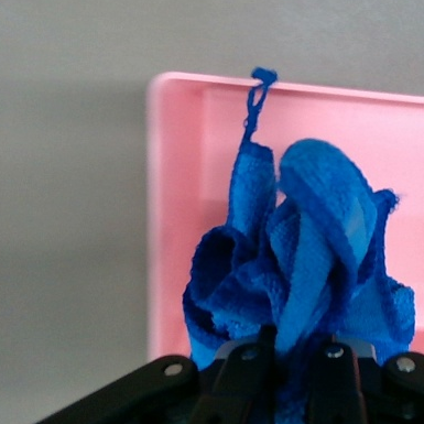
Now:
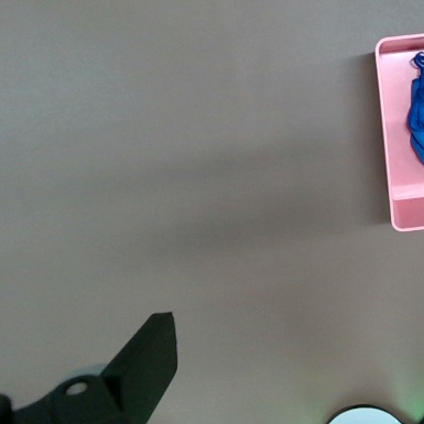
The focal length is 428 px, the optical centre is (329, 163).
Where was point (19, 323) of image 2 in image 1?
out of view
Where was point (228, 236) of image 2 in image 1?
out of view
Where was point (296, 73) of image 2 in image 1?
[60, 89]
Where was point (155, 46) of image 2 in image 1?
out of view
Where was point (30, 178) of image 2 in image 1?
out of view
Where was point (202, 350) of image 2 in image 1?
out of view
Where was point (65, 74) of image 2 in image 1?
out of view
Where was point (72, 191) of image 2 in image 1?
out of view
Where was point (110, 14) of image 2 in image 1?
out of view
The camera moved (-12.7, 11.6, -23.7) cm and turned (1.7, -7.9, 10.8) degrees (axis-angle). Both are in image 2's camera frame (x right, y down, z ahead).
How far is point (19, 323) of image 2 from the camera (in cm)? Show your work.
Same point in image 1: out of view, so can't triangulate
Depth by eye: about 69.4 cm
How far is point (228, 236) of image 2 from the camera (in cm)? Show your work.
Same point in image 1: out of view, so can't triangulate
Depth by eye: about 65.7 cm
